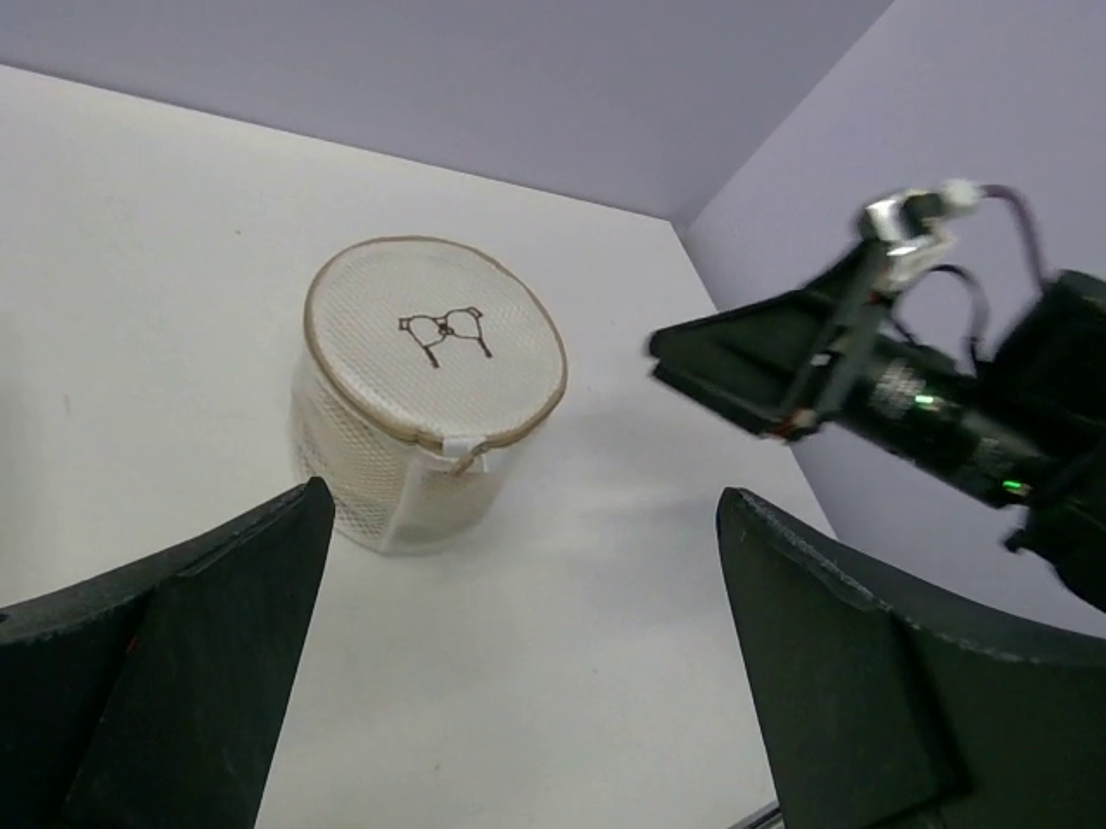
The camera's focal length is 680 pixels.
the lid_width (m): 0.16
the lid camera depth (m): 0.40
